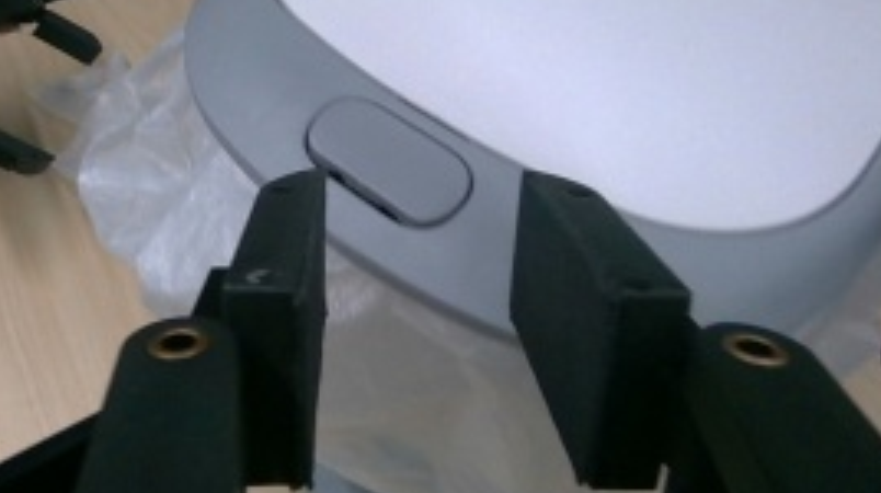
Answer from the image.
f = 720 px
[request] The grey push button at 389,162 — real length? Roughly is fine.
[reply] Roughly 40 mm
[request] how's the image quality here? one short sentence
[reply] The image is a bit soft and low-res, but the main shapes are clear.
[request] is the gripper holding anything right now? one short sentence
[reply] No, the jaws are open with nothing gripped between them.
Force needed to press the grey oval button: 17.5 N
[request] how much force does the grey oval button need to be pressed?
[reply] 17.5 N
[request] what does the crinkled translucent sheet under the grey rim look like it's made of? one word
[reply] Plastic
